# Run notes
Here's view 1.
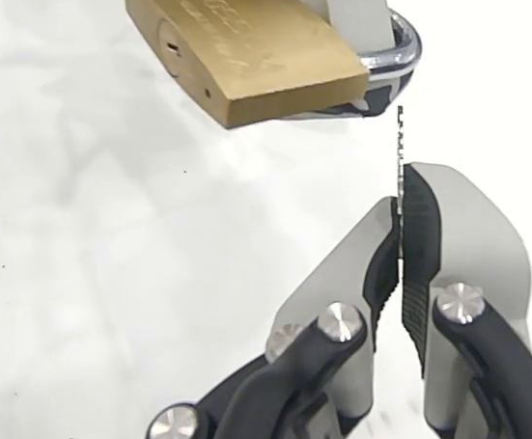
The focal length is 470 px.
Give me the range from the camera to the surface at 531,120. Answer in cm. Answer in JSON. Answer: {"value_cm": 32.7}
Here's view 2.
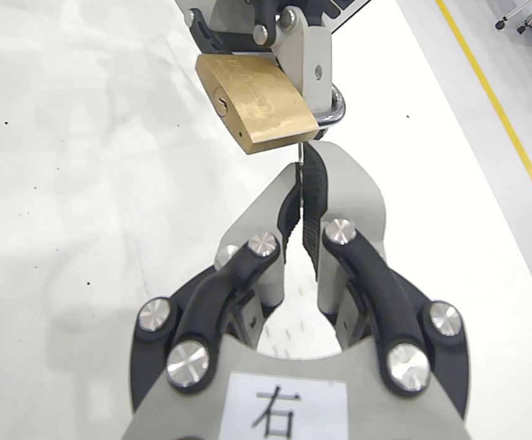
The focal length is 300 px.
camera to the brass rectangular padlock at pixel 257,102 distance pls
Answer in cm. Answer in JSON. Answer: {"value_cm": 12.2}
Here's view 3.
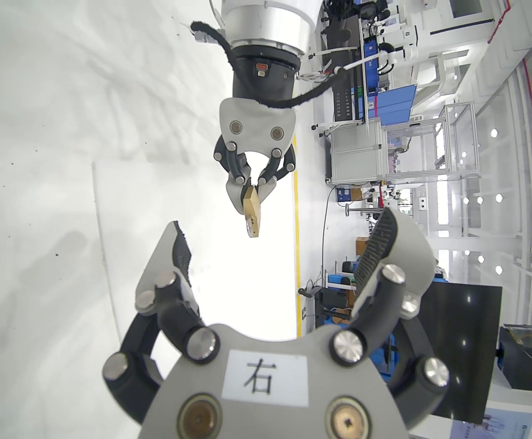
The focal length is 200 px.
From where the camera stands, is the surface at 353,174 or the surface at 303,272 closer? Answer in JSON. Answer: {"value": "surface at 303,272"}
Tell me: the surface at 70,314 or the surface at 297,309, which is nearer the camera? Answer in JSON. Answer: {"value": "surface at 70,314"}
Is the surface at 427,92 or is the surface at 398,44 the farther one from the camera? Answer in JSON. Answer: {"value": "surface at 427,92"}
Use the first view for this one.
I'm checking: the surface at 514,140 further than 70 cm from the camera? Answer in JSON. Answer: {"value": false}
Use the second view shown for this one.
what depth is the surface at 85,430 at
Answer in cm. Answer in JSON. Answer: {"value_cm": 22.6}
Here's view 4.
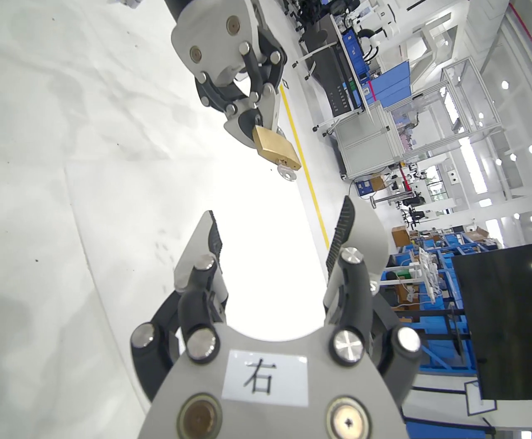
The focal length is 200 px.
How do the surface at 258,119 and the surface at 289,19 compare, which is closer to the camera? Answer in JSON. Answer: {"value": "surface at 258,119"}
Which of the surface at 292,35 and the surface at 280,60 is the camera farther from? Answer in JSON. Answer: {"value": "surface at 292,35"}
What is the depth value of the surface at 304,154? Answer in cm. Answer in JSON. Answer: {"value_cm": 235.6}
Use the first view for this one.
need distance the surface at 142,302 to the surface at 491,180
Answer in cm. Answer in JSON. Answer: {"value_cm": 23.9}
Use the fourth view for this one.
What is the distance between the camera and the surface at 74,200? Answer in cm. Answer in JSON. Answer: {"value_cm": 18.9}
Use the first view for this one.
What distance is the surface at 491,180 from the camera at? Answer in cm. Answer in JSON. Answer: {"value_cm": 30.4}
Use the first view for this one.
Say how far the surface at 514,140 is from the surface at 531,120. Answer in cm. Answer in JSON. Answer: {"value_cm": 2.9}
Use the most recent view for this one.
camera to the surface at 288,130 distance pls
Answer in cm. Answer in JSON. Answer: {"value_cm": 220.3}
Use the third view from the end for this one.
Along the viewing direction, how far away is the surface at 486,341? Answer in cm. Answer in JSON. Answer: {"value_cm": 33.0}
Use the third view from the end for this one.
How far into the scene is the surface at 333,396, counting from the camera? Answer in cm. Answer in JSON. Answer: {"value_cm": 6.5}
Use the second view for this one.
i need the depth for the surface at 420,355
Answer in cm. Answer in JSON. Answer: {"value_cm": 6.6}
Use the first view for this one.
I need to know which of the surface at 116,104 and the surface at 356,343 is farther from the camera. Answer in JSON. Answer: {"value": "surface at 116,104"}
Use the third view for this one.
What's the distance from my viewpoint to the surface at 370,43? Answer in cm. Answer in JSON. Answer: {"value_cm": 241.9}
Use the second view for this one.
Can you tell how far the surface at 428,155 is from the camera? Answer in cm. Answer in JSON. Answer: {"value_cm": 36.4}
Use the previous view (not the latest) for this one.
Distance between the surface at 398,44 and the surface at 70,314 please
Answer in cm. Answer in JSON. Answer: {"value_cm": 468.5}
